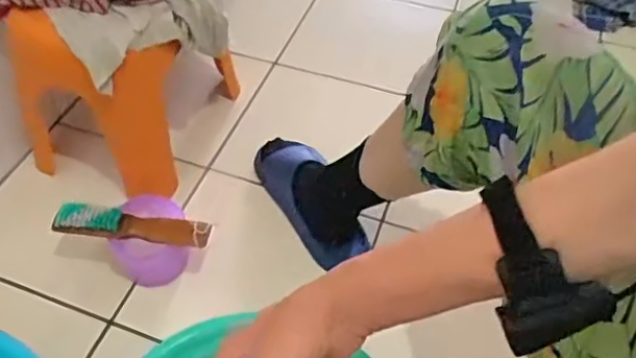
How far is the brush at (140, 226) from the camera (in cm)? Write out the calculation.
Opposite edges: (54, 216), (211, 234)
True span across the line of sight ≈ 21.4 cm
Apparent span = √((211 − 54)² + (234 − 216)²) = 158 px
Focal length ≈ 590 px
Distance from the camera = focal length × true span / apparent span = 590 × 21.4 / 158 = 79.9 cm
